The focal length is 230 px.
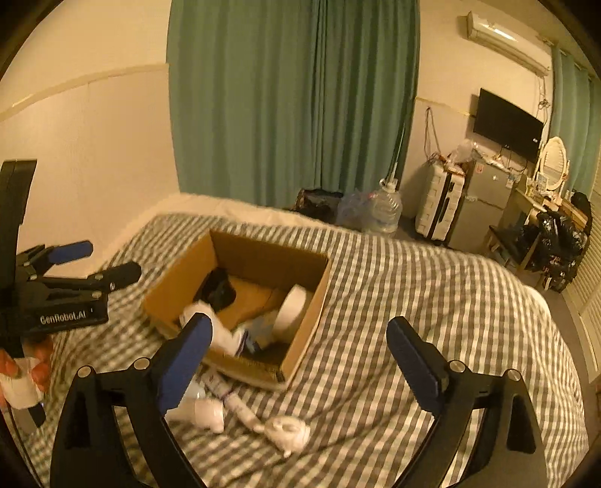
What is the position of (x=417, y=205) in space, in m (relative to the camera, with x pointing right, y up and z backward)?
(1.138, 0.453, -2.012)

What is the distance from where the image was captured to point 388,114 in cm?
174.5

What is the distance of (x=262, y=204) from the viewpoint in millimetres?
1683

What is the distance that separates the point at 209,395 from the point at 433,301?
1.226ft

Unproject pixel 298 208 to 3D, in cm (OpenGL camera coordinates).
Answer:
(-0.8, 38.6, -204.3)

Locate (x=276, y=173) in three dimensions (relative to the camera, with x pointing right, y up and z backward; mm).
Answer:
(-177, 602, -1704)

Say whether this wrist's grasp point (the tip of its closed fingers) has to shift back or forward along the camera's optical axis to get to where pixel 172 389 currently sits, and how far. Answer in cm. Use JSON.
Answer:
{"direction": "back", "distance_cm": 6.2}

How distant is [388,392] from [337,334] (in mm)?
129

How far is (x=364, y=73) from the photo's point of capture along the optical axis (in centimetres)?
160.1

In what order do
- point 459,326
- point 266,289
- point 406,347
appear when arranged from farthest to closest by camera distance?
point 266,289, point 459,326, point 406,347

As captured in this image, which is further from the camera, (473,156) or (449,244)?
(449,244)

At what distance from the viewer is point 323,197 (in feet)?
7.171

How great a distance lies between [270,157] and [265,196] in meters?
0.301

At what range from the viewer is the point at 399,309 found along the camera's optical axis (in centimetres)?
34.1

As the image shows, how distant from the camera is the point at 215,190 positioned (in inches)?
47.12

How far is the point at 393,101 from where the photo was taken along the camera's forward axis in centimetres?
165.4

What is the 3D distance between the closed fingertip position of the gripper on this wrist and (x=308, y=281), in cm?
25.5

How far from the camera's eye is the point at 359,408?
9.34 inches

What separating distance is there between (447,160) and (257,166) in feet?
4.909

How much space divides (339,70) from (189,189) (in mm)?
1798

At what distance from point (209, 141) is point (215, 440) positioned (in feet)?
3.934

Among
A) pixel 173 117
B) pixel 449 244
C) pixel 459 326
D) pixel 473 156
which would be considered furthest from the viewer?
pixel 449 244

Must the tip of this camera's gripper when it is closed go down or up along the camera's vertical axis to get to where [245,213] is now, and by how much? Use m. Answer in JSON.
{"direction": "up", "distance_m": 0.169}

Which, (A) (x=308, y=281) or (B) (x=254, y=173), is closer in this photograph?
(A) (x=308, y=281)

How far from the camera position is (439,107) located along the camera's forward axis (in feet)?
4.793

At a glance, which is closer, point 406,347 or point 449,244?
point 406,347

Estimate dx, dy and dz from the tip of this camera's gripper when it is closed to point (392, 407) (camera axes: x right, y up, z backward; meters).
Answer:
(0.116, -0.160, -0.099)
